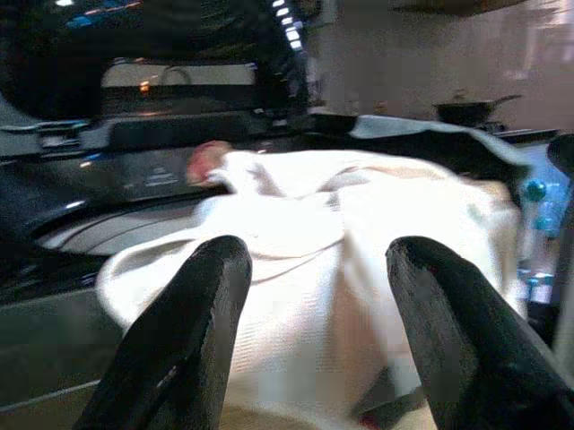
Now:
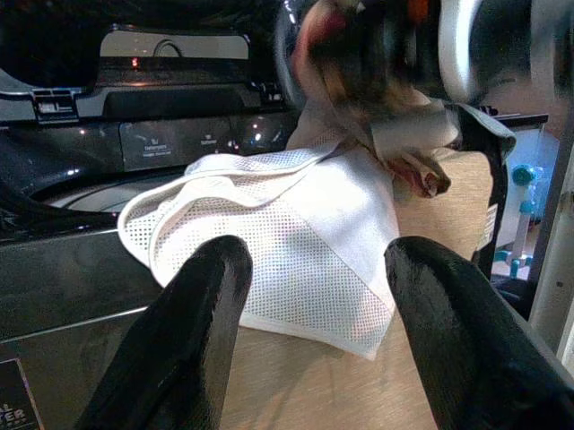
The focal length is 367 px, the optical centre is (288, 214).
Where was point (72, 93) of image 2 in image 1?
[77, 126]
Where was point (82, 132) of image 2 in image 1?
[86, 163]
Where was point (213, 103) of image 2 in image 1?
[219, 130]
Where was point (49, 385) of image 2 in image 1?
out of view
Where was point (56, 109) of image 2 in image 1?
[61, 142]
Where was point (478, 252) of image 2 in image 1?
hidden
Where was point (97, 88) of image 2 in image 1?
[101, 119]
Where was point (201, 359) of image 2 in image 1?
on the gripper
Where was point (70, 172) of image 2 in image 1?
[73, 204]
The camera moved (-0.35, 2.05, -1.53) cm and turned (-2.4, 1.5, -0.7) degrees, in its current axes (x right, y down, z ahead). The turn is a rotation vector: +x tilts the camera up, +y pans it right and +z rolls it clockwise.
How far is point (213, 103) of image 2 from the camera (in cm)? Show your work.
In image 1: (219, 130)
Lens distortion: small
Corrected for the turn = (219, 130) rotated by (2.4, -1.5, 0.7) degrees = (209, 112)
Shift in y = 112 - 103 = 9 px, too small to triangulate
Estimated depth: about 60.6 cm
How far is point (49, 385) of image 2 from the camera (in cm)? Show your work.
In image 1: out of view, so can't triangulate
Estimated depth: about 19.5 cm
